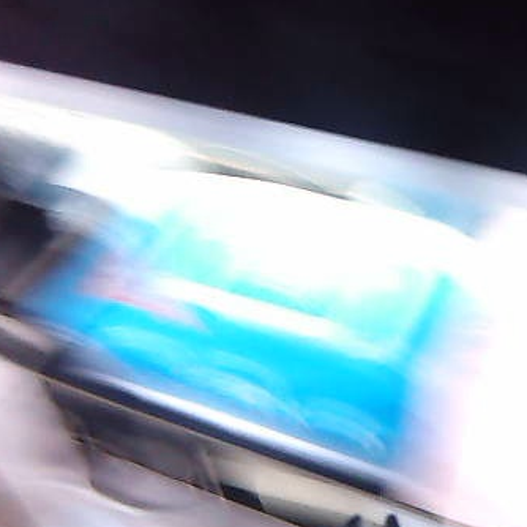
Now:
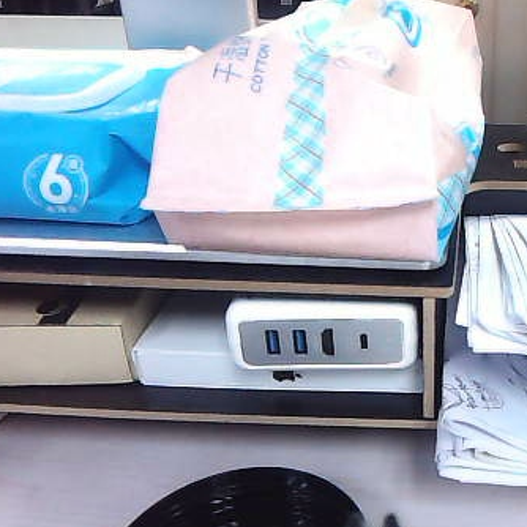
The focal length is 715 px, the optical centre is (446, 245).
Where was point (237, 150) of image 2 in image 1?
[488, 472]
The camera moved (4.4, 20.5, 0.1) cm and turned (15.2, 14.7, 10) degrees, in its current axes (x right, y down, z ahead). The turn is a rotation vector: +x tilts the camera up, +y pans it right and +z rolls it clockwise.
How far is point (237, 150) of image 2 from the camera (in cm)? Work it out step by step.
Same point in image 1: (488, 472)
Lens distortion: small
Without the rotation = (488, 472) rotated by (-15.2, -14.7, -10) degrees = (359, 714)
Parallax in y = 714 - 150 = 564 px
Pixels from centre = 714 - 245 = 469 px
Depth = (focal length * move down - pixels from centre * move ahead) / parallax = (715 * 20.5 - 469 * 0.1) / 564 = (14657.5 - 46.9) / 564 = 14610.6 / 564 = 25.9 cm
